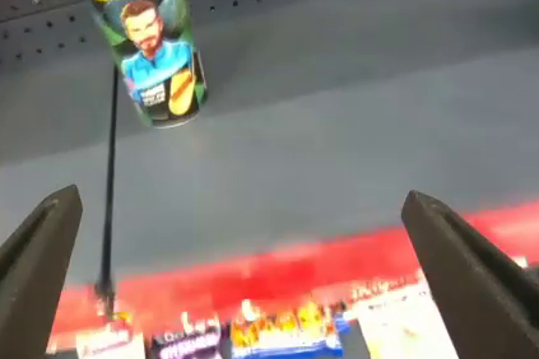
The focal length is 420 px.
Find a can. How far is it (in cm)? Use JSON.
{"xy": [142, 12], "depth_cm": 28.8}
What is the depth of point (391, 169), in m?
0.284
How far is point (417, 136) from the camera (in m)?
0.297
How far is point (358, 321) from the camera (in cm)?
61.7
